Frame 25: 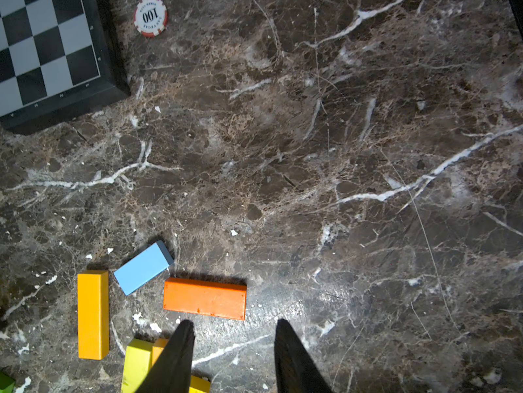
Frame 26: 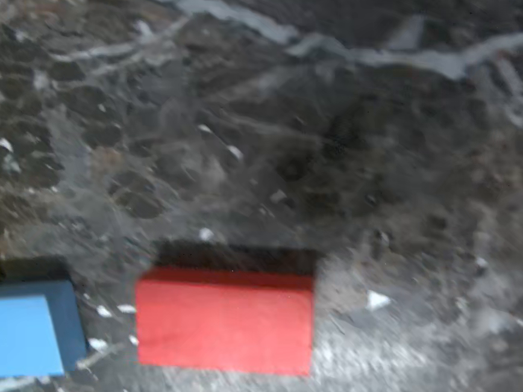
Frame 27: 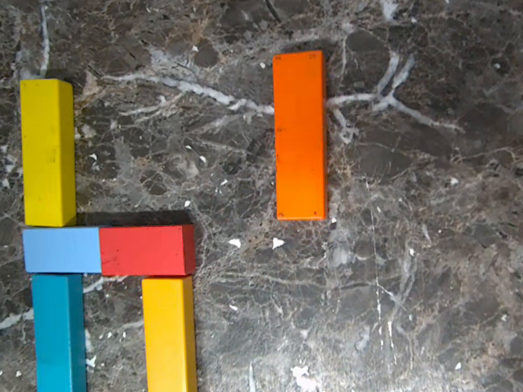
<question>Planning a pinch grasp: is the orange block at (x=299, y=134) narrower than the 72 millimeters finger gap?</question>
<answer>Yes</answer>
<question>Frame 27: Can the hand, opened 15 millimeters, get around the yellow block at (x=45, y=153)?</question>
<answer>No</answer>
